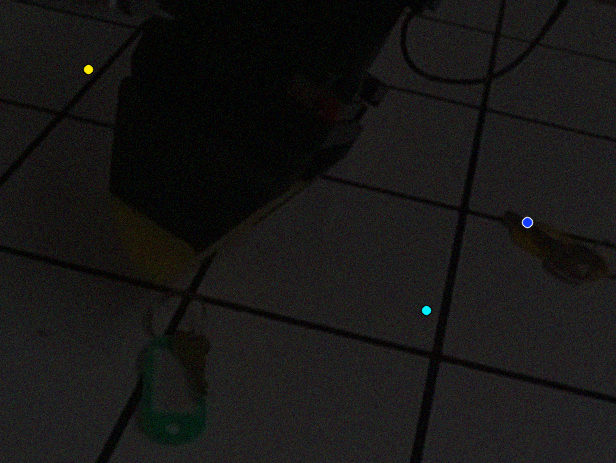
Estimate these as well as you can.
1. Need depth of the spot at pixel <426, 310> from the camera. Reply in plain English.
Approximately 13.9 in.
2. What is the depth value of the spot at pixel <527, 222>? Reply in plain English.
That's 16.1 in.
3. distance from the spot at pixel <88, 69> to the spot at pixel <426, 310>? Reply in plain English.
~9.2 in
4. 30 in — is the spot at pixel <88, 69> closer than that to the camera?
yes
